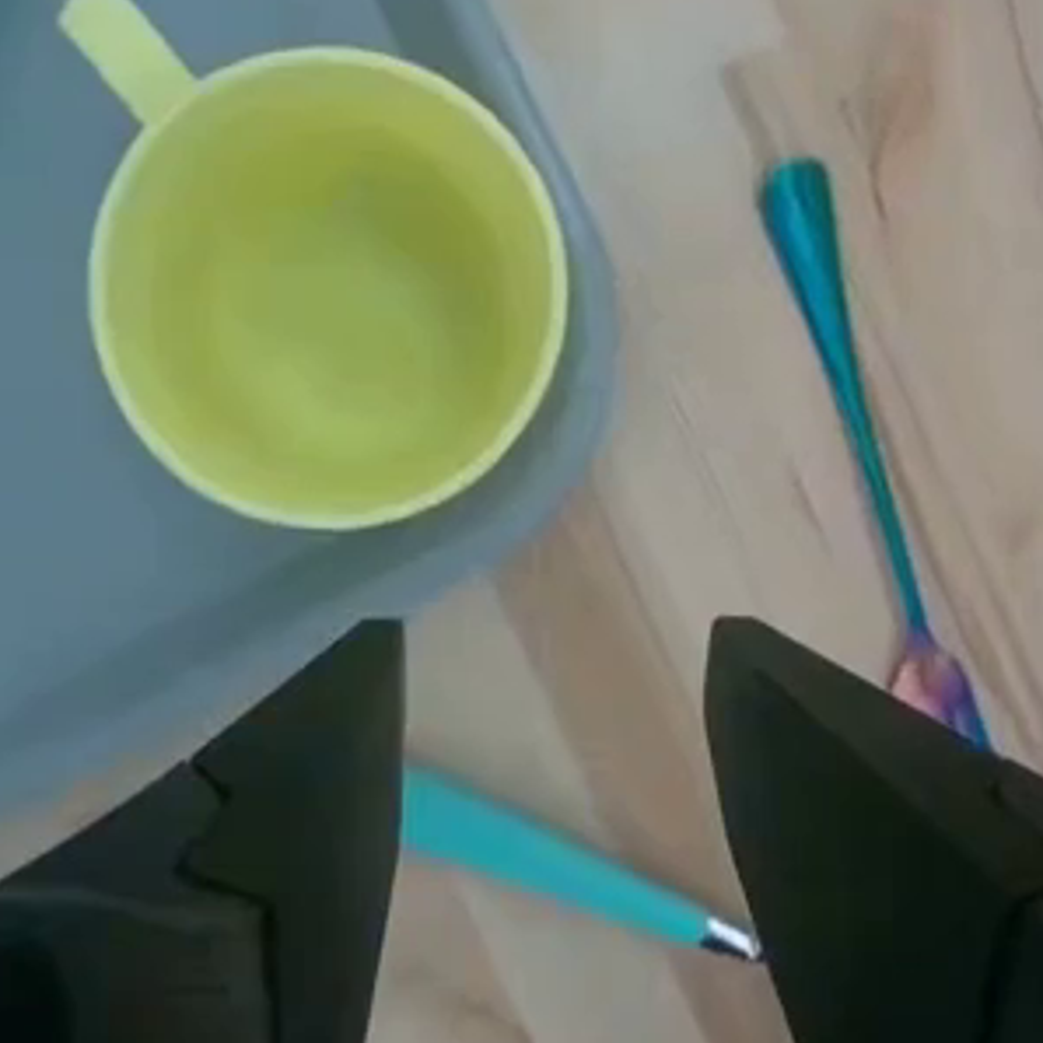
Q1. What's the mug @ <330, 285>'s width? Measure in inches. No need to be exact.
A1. roughly 3 inches

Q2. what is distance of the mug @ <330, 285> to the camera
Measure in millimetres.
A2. roughly 286 millimetres

